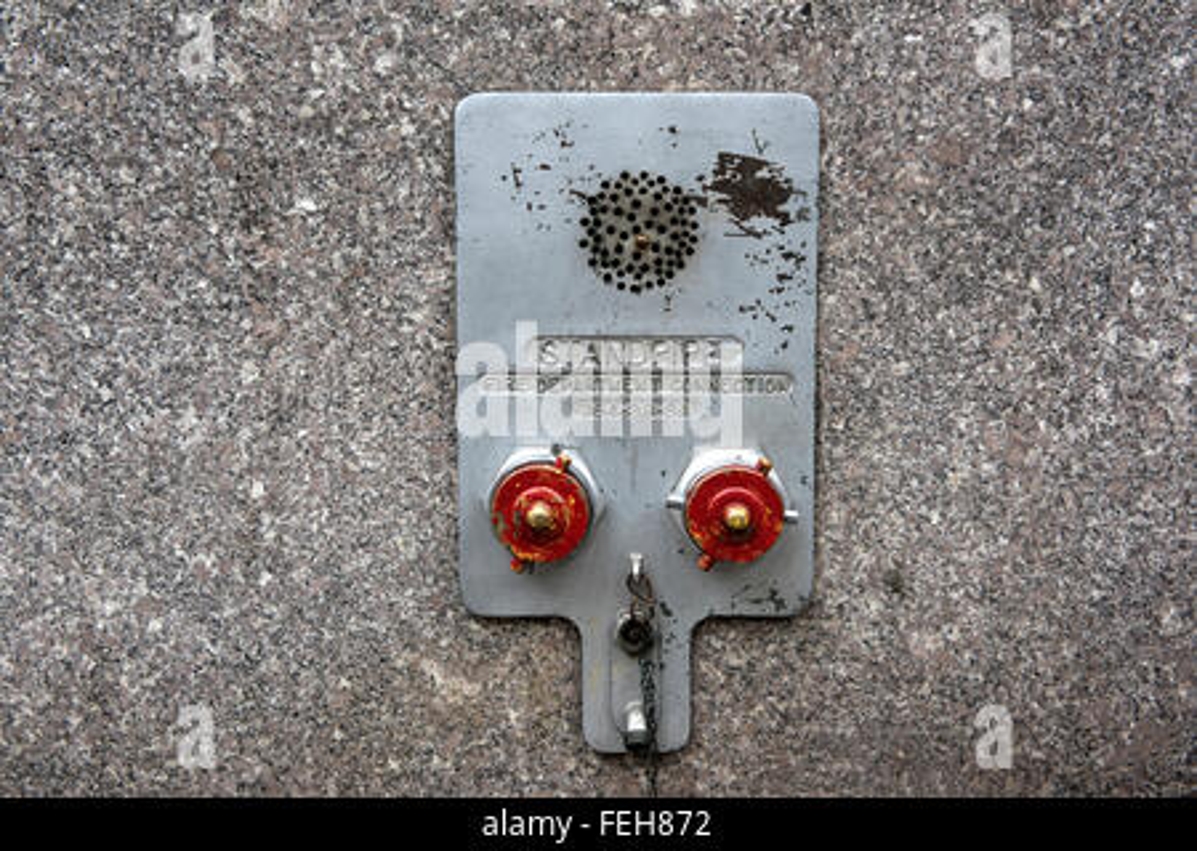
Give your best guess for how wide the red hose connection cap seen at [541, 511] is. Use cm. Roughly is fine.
The red hose connection cap seen at [541, 511]: about 9 cm.
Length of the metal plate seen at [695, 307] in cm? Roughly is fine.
About 59 cm, I think.
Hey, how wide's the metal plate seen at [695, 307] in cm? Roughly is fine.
Around 31 cm across.
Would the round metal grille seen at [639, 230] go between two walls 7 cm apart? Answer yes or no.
no
